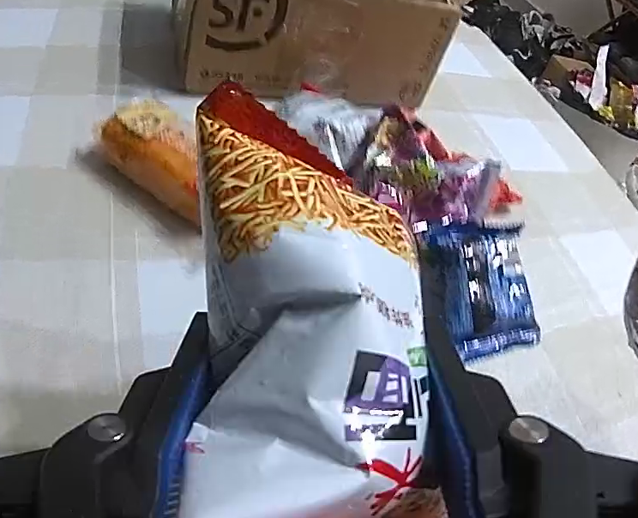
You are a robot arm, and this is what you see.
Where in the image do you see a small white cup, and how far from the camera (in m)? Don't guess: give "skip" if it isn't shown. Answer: skip
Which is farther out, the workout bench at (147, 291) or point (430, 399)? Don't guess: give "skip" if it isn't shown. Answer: skip
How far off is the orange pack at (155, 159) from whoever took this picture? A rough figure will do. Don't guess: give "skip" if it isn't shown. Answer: 0.32 m
